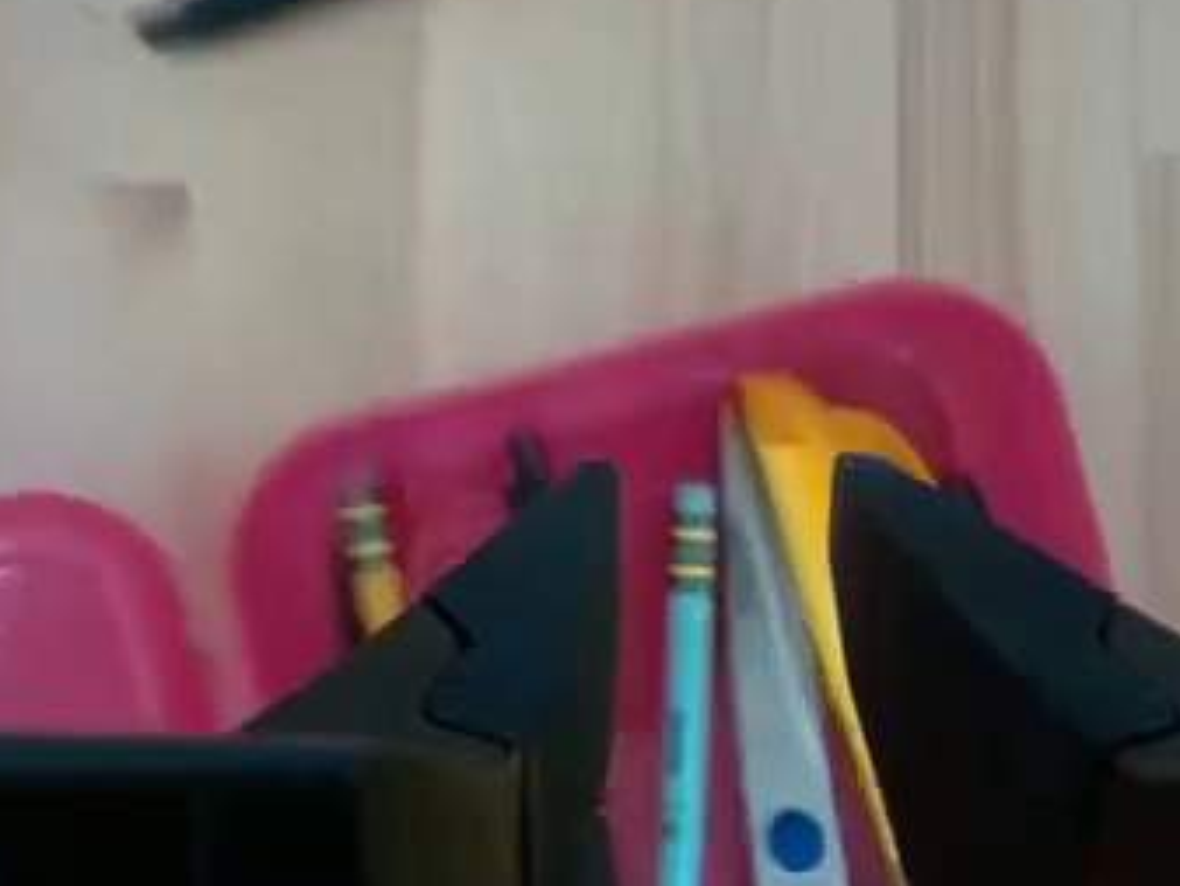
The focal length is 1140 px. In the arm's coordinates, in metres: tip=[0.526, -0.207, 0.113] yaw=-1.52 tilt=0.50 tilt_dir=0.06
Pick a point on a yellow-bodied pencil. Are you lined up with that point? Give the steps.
Yellow-bodied pencil: at (365, 555)
Where the gripper would land: (647, 494)
Gap right in the picture ≈ -0.052 m
Gap up in the picture ≈ -0.010 m
Picture right, in the arm's axes = (cos(yaw), sin(yaw)) = (cos(-1.52), sin(-1.52)) = (0.051, -0.999)
Picture up, in the arm's axes = (-sin(yaw), cos(yaw)) = (0.999, 0.051)
Move = gap right × picture right + gap up × picture up = -0.052 × (0.051, -0.999) + (-0.010) × (0.999, 0.051) = (-0.013, 0.051) m
Target = tip + move = (0.526, -0.207) + (-0.013, 0.051) = (0.513, -0.156) m
Length of the move = √((-0.013)² + 0.051²) = 0.053 m
Lined up (within 0.02 m)? 0.053 ≥ 0.02, so no
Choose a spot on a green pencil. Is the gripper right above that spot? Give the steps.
Green pencil: at (691, 684)
Where the gripper would land: (647, 494)
Gap right in the picture ≈ 0.006 m
Gap up in the picture ≈ -0.033 m
Picture right, in the arm's axes = (cos(yaw), sin(yaw)) = (cos(-1.52), sin(-1.52)) = (0.051, -0.999)
Picture up, in the arm's axes = (-sin(yaw), cos(yaw)) = (0.999, 0.051)
Move = gap right × picture right + gap up × picture up = 0.006 × (0.051, -0.999) + (-0.033) × (0.999, 0.051) = (-0.033, -0.008) m
Target = tip + move = (0.526, -0.207) + (-0.033, -0.008) = (0.493, -0.215) m
Length of the move = √((-0.033)² + (-0.008)²) = 0.034 m
Lined up (within 0.02 m)? 0.034 ≥ 0.02, so no
